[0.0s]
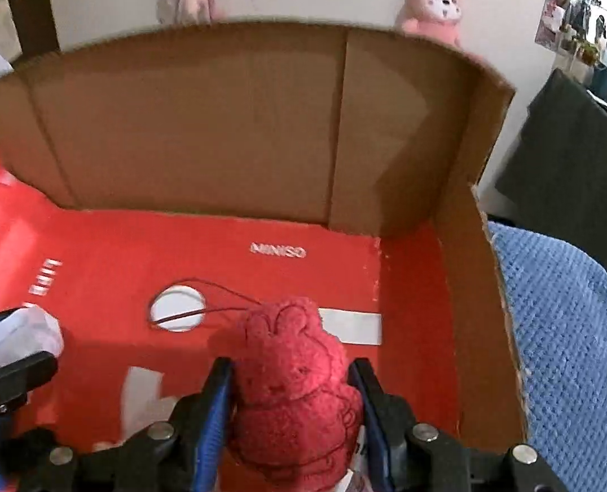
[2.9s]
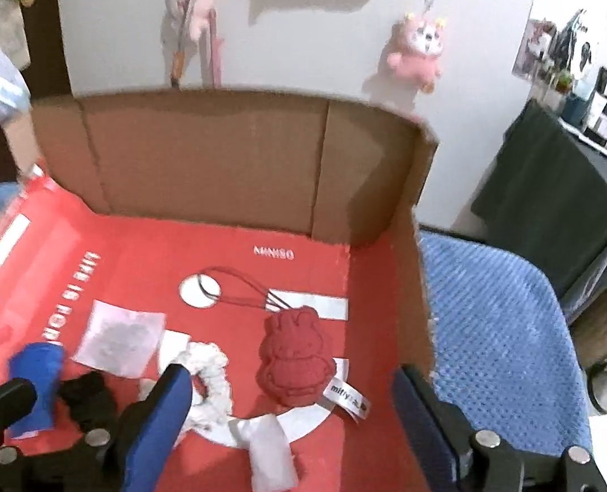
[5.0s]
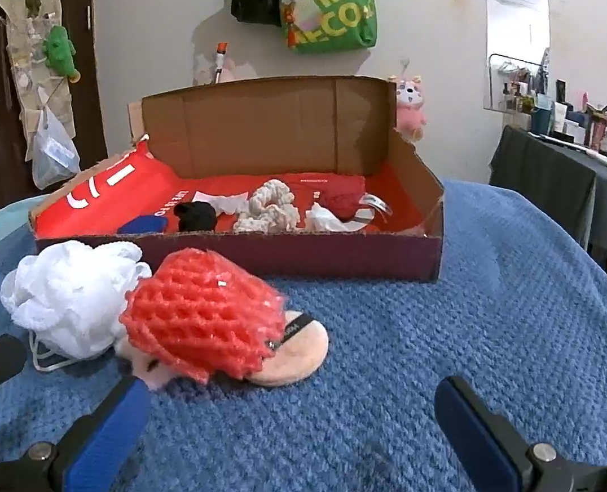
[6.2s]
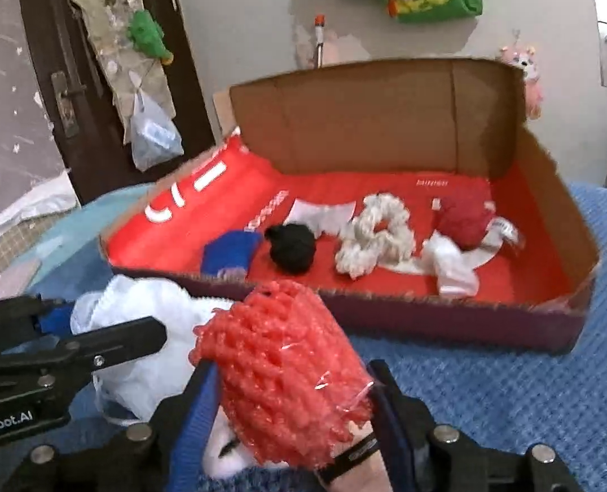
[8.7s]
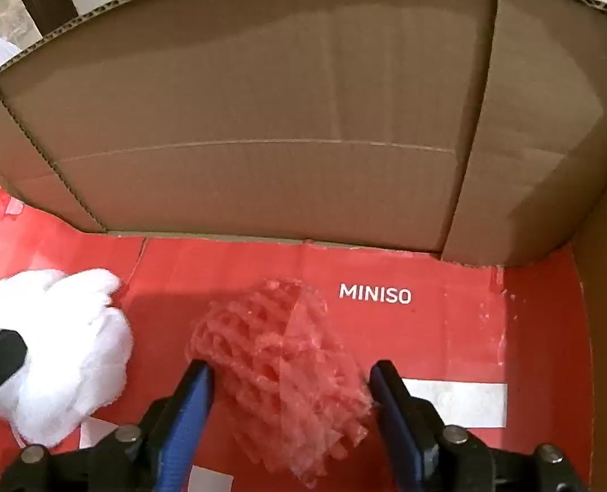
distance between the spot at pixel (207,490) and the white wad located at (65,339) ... 89 mm
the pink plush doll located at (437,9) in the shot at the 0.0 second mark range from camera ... 722 mm
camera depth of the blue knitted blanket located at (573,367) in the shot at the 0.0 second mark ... 176 mm
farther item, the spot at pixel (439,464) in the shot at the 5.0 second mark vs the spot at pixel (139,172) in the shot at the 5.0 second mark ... the spot at pixel (139,172) in the shot at the 5.0 second mark
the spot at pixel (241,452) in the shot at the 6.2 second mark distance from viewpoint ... 139 mm
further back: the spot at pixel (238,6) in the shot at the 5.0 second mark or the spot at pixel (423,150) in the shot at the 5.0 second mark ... the spot at pixel (423,150) in the shot at the 5.0 second mark
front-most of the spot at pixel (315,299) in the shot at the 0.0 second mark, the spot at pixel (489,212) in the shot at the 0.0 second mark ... the spot at pixel (315,299) in the shot at the 0.0 second mark
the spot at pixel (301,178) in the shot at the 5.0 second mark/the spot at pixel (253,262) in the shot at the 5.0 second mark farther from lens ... the spot at pixel (301,178) in the shot at the 5.0 second mark
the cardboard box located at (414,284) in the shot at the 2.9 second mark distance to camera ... 213 mm
